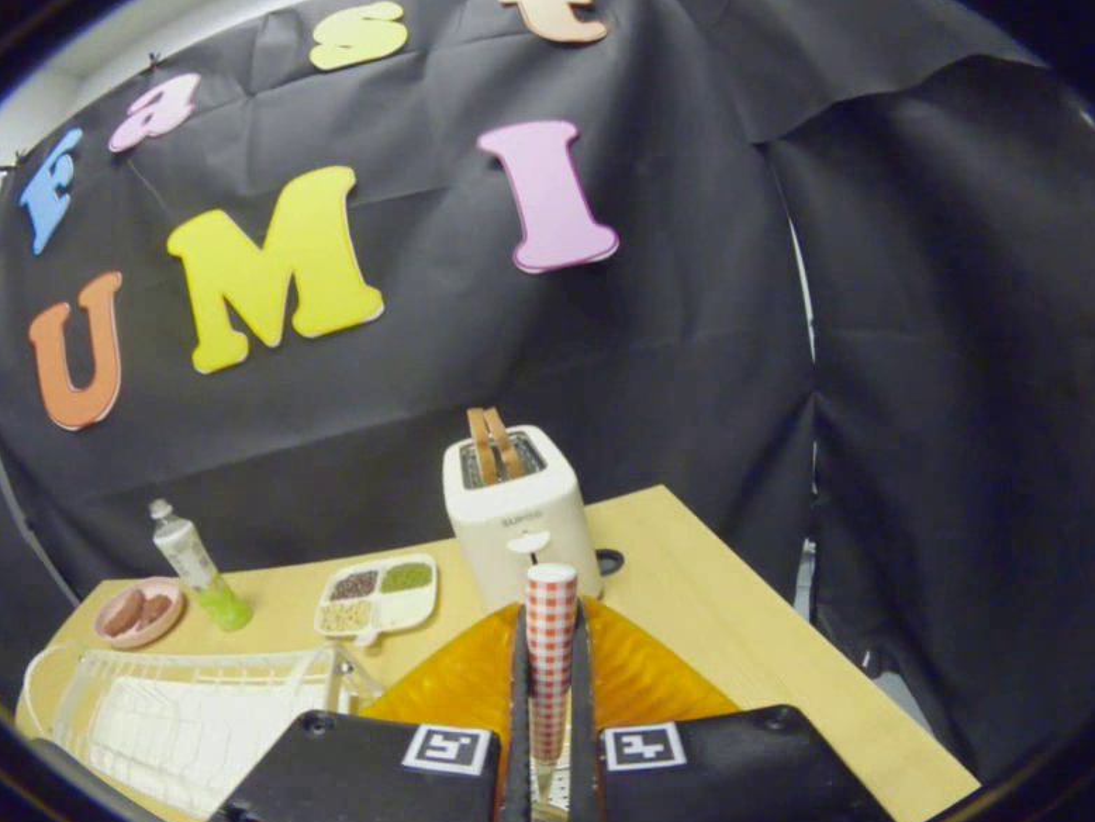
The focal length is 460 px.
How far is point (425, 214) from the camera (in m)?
0.597
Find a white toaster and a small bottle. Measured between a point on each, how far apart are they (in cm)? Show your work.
White toaster: pixel (522, 508), depth ≈ 37.6 cm
Small bottle: pixel (179, 539), depth ≈ 39.7 cm
Gap in the image plane ≈ 44.2 cm
Depth gap = 39.7 - 37.6 = 2.1 cm
Total distance = sqrt(gap in the image plane^2 + depth gap^2) = sqrt(44.2^2 + 2.1^2) = 44.2 cm
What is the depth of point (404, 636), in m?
0.426
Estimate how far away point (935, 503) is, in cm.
52.7
